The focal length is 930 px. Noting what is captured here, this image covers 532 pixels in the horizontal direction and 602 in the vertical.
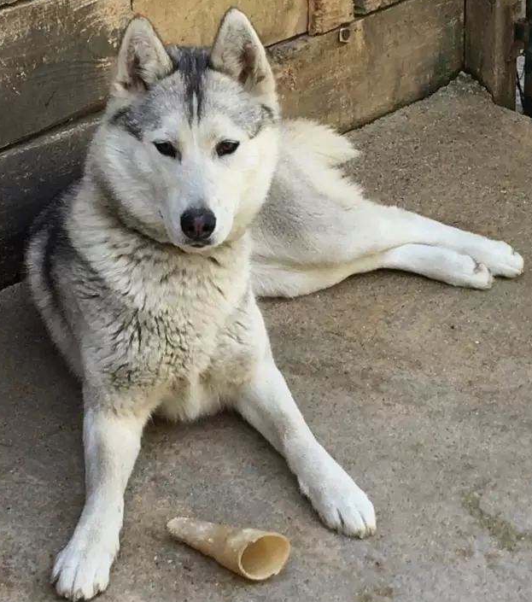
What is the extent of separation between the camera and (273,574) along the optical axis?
2.06 meters

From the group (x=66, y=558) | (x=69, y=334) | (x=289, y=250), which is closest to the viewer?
(x=66, y=558)

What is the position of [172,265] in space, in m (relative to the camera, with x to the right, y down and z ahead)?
(-0.24, -0.09, 2.38)

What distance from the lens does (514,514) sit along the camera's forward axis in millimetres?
2239

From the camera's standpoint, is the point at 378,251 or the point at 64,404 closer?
the point at 64,404

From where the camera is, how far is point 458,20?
4307mm

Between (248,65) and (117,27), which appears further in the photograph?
(117,27)

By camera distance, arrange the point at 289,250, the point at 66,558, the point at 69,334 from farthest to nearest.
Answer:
the point at 289,250 → the point at 69,334 → the point at 66,558

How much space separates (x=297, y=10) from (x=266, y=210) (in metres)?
1.12

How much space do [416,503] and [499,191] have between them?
5.69 feet

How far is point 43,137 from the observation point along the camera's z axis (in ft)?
10.2

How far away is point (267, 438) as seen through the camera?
2483 millimetres

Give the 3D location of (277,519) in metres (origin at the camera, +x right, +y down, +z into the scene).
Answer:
(0.03, 0.53, 2.24)

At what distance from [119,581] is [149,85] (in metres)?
1.17

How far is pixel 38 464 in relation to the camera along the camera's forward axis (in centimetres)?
244

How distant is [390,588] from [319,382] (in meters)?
0.80

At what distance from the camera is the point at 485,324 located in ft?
9.70

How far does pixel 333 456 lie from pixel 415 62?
2.36 metres

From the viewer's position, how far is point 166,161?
7.19 ft

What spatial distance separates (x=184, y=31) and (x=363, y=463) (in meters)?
1.79

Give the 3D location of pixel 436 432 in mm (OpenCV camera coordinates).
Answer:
(460, 354, 2515)

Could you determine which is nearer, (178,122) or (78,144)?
(178,122)

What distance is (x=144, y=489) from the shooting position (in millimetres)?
2355
